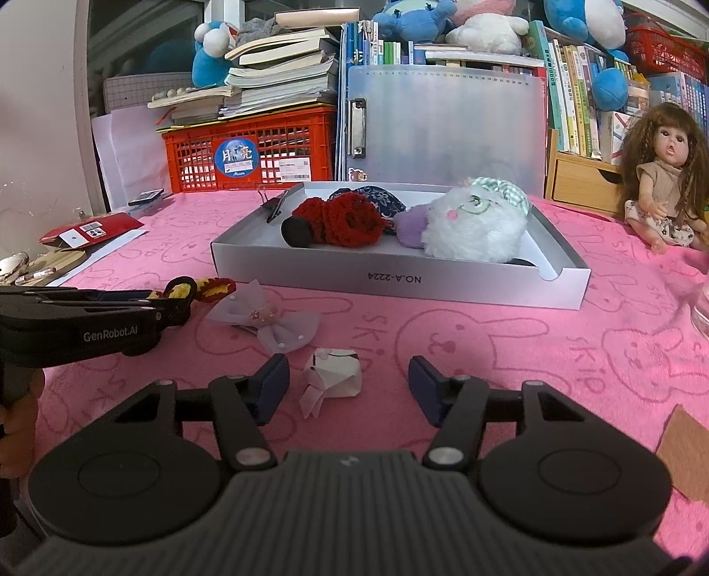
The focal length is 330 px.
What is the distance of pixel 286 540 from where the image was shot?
0.036 metres

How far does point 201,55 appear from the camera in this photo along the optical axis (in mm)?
506

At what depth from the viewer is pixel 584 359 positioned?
0.167 metres

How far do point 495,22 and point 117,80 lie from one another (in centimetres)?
73.8

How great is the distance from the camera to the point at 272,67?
1.541 ft

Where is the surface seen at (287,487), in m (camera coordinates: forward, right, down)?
(0.047, -0.011, 0.035)

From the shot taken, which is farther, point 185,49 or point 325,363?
point 185,49

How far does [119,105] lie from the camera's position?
468 mm

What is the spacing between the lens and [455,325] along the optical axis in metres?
0.208

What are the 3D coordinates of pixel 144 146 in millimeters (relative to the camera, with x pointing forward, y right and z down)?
(548, -431, -284)

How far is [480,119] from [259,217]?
0.369 metres

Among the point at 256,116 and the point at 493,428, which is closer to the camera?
the point at 493,428

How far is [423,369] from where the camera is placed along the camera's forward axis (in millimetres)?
115

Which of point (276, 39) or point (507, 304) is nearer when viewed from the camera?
point (507, 304)

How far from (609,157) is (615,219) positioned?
117 millimetres

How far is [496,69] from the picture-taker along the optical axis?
1.416ft

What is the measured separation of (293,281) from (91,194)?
0.509 meters
